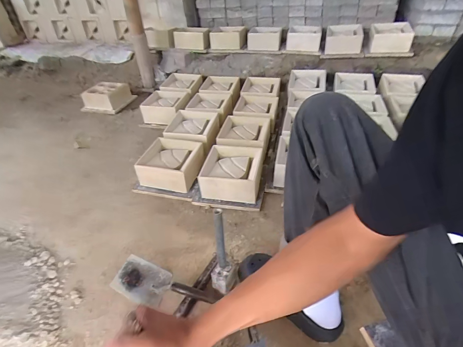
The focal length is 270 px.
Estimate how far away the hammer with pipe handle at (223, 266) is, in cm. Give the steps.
Endpoints: (221, 209), (220, 293)
Actual span ≈ 20.7 cm
Span in pixels = √((221 − 220)² + (293 − 209)²) = 84 px
Depth = focal length × actual span / span in pixels = 270 × 20.7 / 84 = 66.5 cm
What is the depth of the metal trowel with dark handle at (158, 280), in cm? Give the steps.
Endpoints: (127, 258), (215, 302)
Actual span ≈ 26.1 cm
Span in pixels = √((215 − 127)² + (302 − 258)²) = 98 px
Depth = focal length × actual span / span in pixels = 270 × 26.1 / 98 = 71.9 cm
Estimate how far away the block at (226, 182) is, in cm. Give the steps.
Endpoints: (198, 175), (261, 175)
Actual span ≈ 24.7 cm
Span in pixels = 261 − 198 = 63 px
Depth = focal length × actual span / span in pixels = 270 × 24.7 / 63 = 105.9 cm
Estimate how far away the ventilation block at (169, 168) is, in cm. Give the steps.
Endpoints: (134, 164), (202, 164)
Actual span ≈ 27.7 cm
Span in pixels = 202 − 134 = 68 px
Depth = focal length × actual span / span in pixels = 270 × 27.7 / 68 = 110.0 cm
